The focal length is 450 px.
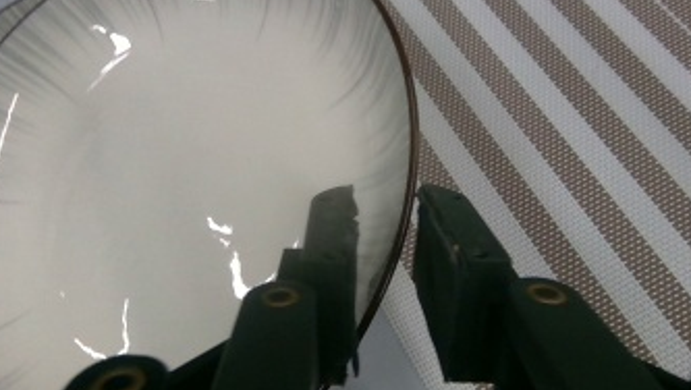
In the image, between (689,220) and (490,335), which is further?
(689,220)

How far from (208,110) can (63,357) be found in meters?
0.11

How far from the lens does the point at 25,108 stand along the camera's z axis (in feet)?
0.63

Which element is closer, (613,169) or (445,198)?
(445,198)

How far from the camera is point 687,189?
163 mm

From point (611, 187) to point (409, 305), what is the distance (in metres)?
0.09

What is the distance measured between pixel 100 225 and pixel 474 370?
16.7 centimetres

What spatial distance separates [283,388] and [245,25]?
0.552ft

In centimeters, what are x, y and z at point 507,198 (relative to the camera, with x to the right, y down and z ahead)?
(6.2, 0.1, 17.2)

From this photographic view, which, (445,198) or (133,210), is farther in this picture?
(133,210)

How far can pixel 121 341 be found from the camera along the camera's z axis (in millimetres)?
171

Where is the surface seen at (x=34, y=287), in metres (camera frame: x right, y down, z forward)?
(-0.124, 0.037, 0.179)

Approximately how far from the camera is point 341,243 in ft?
0.28

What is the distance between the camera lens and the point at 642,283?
156 millimetres

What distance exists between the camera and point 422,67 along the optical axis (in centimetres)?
19.4

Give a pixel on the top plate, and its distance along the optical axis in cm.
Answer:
[162, 200], 18.6 cm

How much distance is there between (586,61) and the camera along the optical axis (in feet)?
0.60

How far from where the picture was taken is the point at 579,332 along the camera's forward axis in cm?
6.1
